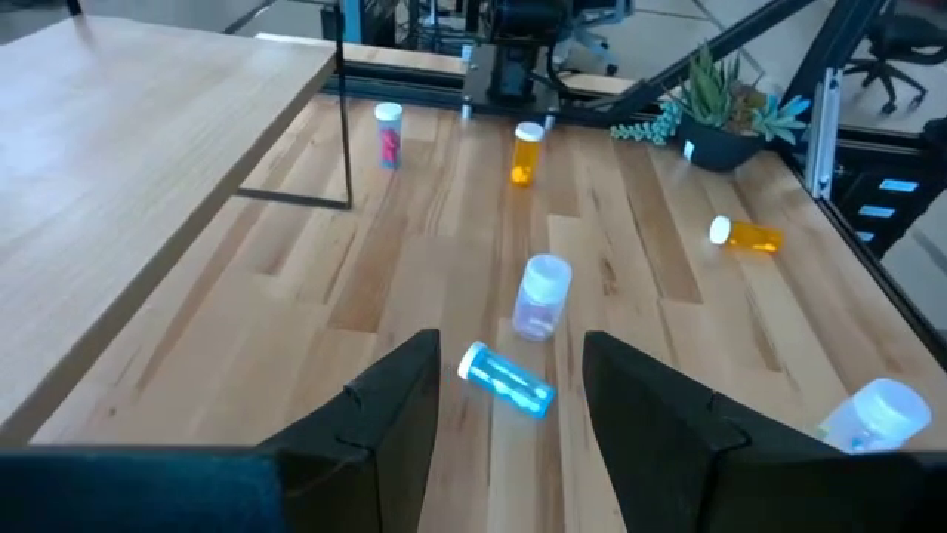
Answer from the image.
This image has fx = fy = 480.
Query: What is the position of the bottle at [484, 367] relative to the gripper's fingertip point, as x, y, z in inches with camera axes x right, y down, z forward?
Result: (-0.2, 1.8, 8.2)
